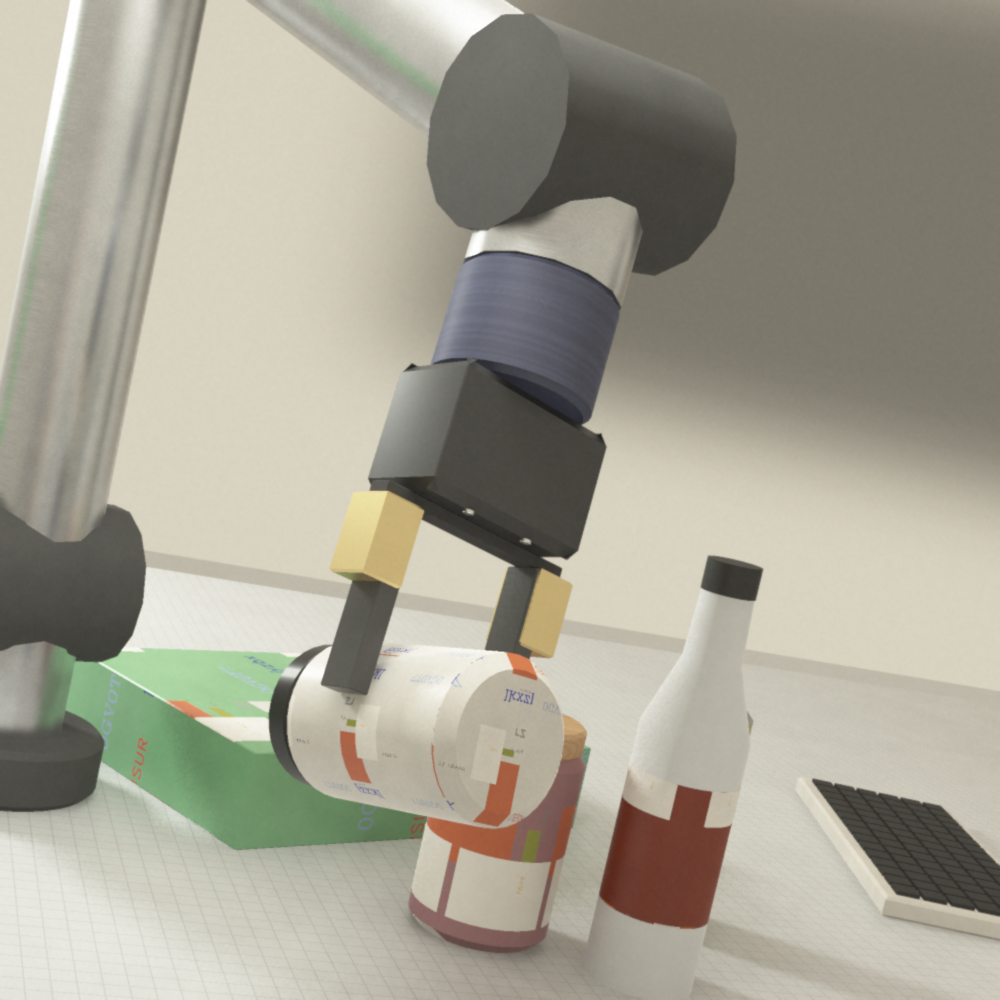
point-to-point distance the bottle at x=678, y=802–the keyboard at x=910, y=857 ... 0.42 m.
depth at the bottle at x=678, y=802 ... 0.87 m.
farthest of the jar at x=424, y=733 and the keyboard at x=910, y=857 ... The keyboard.
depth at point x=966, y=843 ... 1.30 m.
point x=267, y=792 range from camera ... 0.98 m.
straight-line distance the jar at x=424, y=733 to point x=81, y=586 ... 0.39 m.
